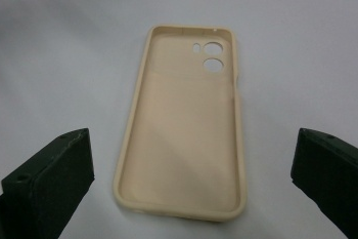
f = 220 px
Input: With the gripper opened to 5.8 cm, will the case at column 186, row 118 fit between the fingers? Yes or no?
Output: No
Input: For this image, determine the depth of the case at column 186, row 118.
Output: 0.169 m
